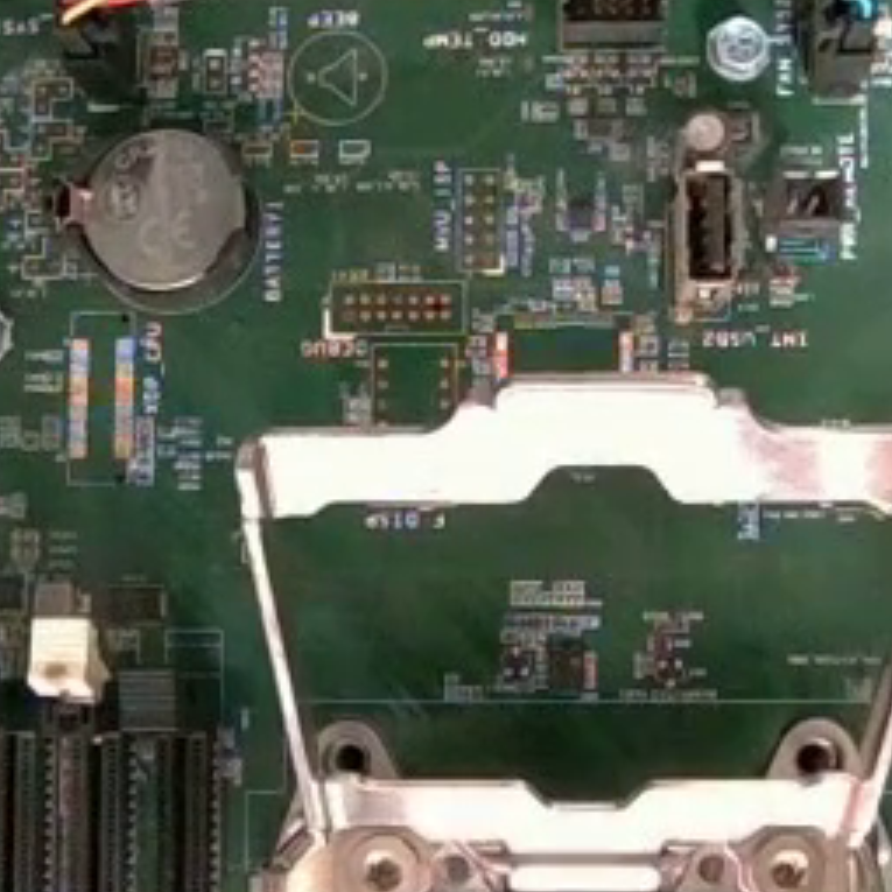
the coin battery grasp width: 2.0 centimeters
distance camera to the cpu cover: 16.8 centimeters
